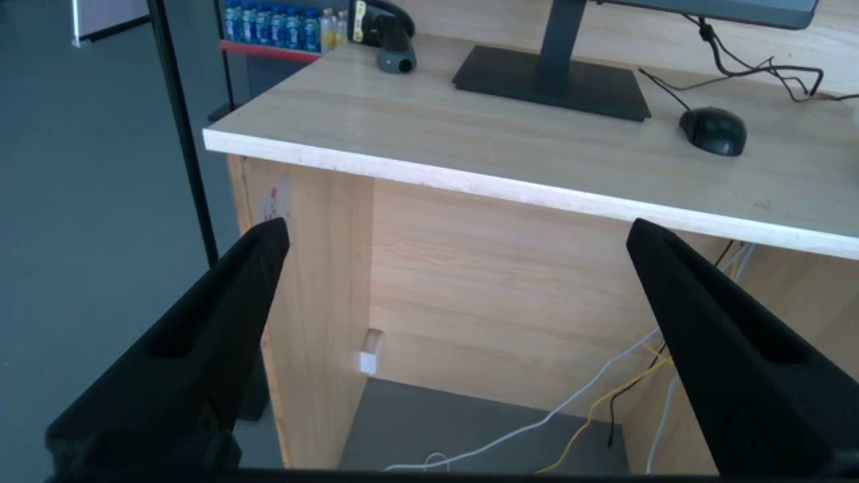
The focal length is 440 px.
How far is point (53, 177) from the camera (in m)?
1.837
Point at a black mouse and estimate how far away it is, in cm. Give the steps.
Position in the image: (714, 126)
Edges: (680, 118), (745, 140)
Apparent span = √((745 − 680)² + (140 − 118)²) = 69 px
Real span ≈ 6.6 cm
Depth = focal length × real span ÷ apparent span = 440 × 6.6 ÷ 69 = 42.1 cm
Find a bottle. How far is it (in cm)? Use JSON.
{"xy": [312, 22], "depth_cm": 133.9}
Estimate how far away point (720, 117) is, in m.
0.438
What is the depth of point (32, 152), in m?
1.933
